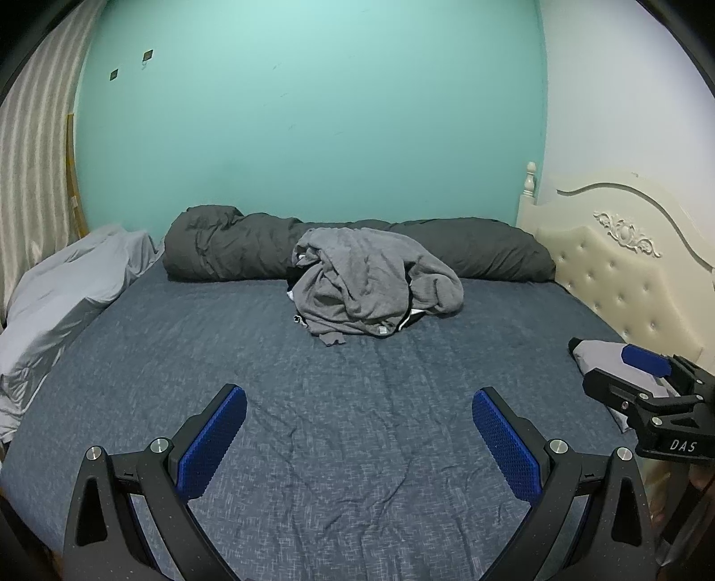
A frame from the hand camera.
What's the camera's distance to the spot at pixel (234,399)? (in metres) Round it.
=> about 0.10 meters
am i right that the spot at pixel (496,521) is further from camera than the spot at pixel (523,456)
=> yes
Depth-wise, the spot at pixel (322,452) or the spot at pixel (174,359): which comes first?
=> the spot at pixel (322,452)
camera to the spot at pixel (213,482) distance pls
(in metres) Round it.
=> about 0.35 meters
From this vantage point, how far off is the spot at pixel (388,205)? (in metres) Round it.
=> about 1.30 meters
